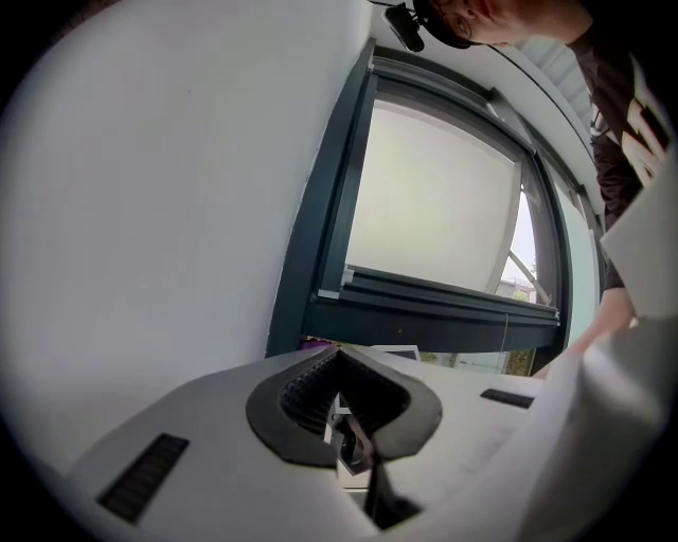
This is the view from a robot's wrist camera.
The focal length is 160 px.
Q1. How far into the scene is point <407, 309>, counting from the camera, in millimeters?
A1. 222mm

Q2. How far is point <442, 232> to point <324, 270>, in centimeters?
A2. 55.6cm

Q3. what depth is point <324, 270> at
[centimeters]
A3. 22.1cm

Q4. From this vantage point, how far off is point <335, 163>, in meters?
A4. 0.229m

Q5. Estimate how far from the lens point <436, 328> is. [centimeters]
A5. 23.7cm

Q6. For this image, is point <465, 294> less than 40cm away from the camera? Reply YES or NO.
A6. YES

